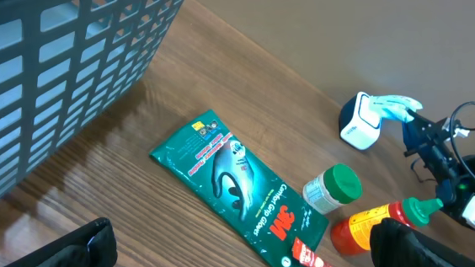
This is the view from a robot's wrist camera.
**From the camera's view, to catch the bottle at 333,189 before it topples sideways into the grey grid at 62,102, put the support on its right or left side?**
left

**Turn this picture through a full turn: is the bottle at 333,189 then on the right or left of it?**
right

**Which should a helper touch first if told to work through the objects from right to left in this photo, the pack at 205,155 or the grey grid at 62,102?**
the pack

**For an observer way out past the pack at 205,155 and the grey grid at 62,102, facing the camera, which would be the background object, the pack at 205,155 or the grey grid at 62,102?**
the grey grid

